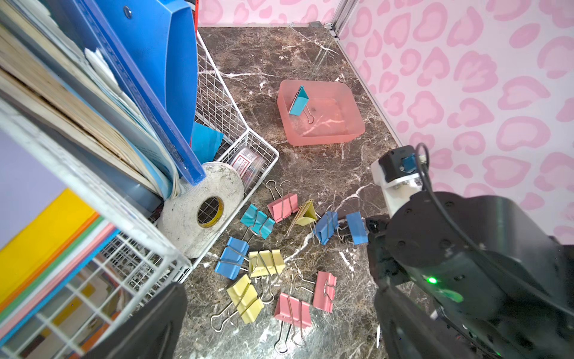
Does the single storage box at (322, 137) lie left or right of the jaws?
Right.
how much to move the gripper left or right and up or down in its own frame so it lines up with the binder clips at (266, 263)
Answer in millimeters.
22 mm to the left and 158 mm down.
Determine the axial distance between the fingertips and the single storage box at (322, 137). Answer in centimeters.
35.4 cm.
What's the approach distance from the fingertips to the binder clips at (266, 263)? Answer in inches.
6.2 in.
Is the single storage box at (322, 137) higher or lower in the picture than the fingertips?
Higher.
